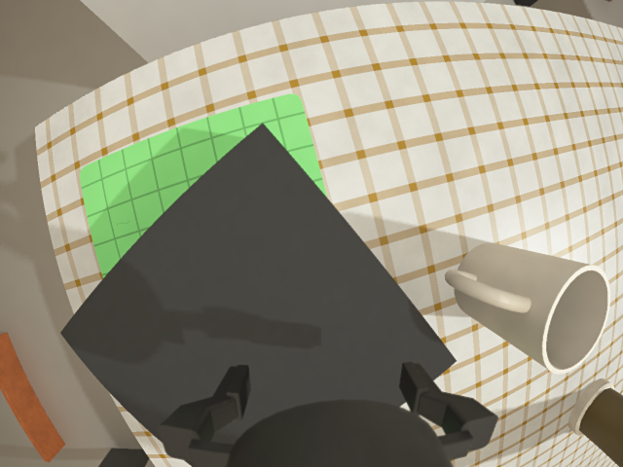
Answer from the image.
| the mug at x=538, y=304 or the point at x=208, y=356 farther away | The point at x=208, y=356. |
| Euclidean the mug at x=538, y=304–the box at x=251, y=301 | 167 millimeters. |
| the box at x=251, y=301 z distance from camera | 175 millimeters. |
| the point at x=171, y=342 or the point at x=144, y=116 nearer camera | The point at x=171, y=342. |
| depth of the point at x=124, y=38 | 445 millimeters. |
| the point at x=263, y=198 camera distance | 170 millimeters. |
